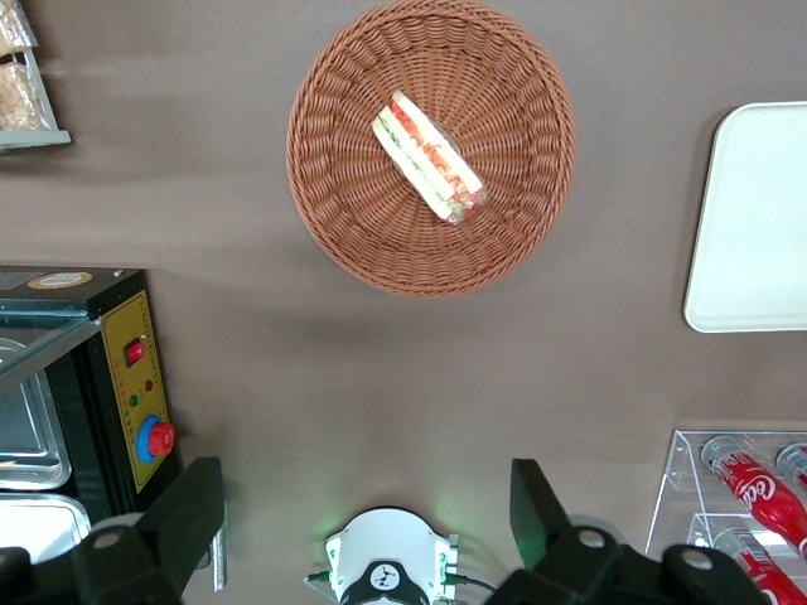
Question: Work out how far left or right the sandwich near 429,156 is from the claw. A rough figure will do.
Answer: right by 3 cm

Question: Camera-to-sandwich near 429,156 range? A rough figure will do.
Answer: 46 cm

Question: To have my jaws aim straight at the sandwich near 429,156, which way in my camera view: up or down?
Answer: up

